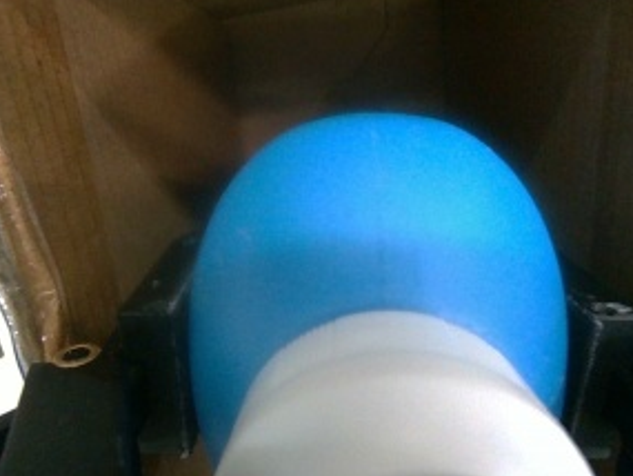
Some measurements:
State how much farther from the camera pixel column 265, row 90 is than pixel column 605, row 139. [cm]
12.8 centimeters
